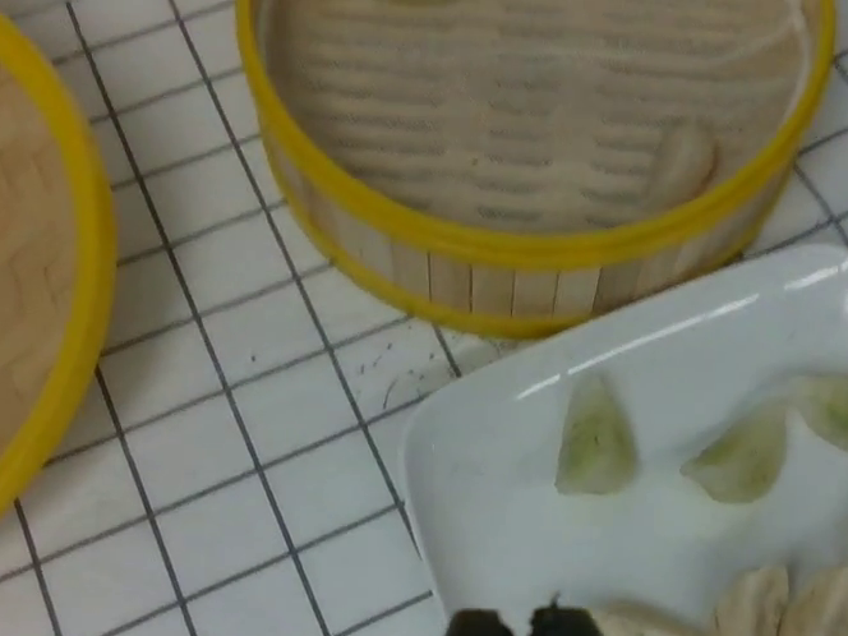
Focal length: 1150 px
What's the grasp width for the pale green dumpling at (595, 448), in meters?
0.028

